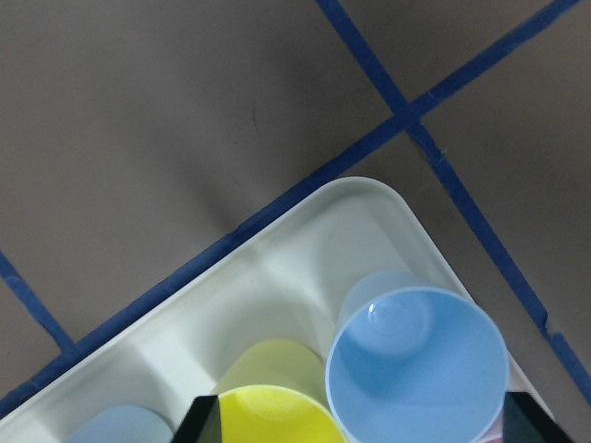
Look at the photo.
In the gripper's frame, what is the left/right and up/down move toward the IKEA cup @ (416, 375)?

1.5 inches right / 1.1 inches down

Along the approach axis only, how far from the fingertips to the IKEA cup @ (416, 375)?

3.6 inches

